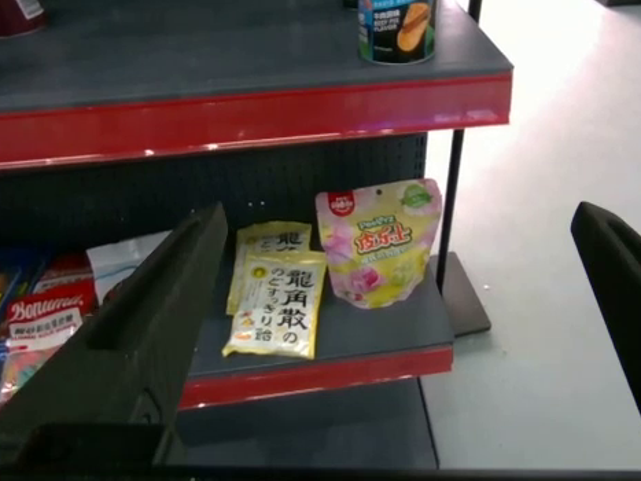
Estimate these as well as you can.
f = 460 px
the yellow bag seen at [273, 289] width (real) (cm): 12
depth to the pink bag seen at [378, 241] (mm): 644
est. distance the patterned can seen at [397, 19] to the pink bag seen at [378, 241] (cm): 35
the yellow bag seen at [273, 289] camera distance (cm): 72
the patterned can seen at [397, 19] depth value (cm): 35
